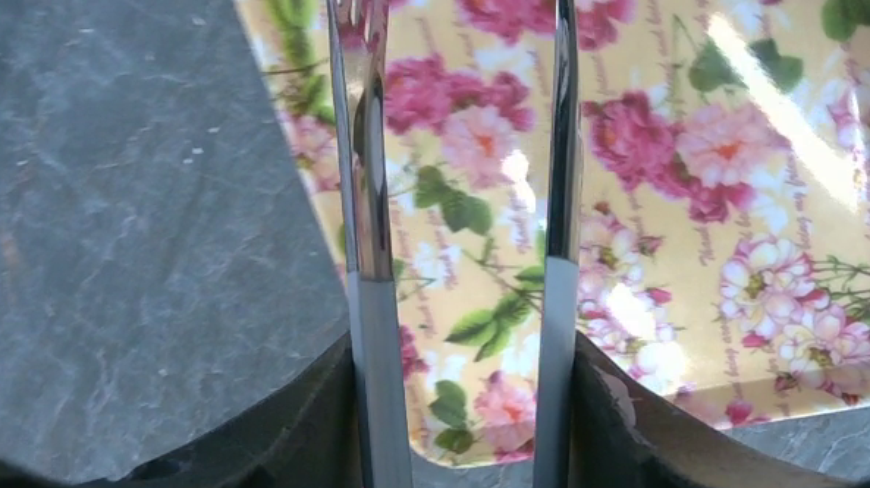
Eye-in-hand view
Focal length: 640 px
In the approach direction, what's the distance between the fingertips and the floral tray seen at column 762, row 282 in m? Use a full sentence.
To be level with the floral tray, the gripper must still advance 0.066 m.

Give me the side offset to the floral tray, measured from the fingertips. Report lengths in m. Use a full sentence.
Centering the tool tip on the floral tray calls for a sideways translation of 0.112 m right.

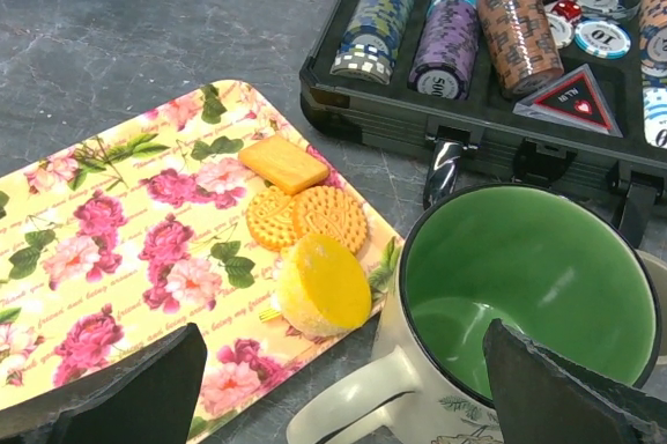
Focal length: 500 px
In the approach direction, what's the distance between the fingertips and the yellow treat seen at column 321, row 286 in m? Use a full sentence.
To be level with the yellow treat seen at column 321, row 286, the gripper must still advance 0.078 m.

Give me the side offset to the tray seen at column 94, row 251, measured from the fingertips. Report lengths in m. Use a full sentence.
Centering the tool tip on the tray seen at column 94, row 251 calls for a sideways translation of 0.153 m left.

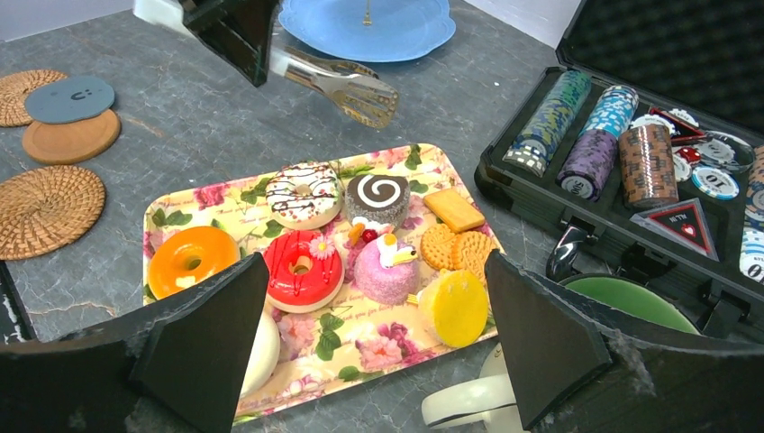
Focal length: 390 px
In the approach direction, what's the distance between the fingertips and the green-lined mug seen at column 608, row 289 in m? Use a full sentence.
To be level with the green-lined mug seen at column 608, row 289, the gripper must still advance 0.034 m.

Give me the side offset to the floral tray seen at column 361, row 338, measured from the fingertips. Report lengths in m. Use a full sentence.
Centering the tool tip on the floral tray calls for a sideways translation of 0.013 m left.

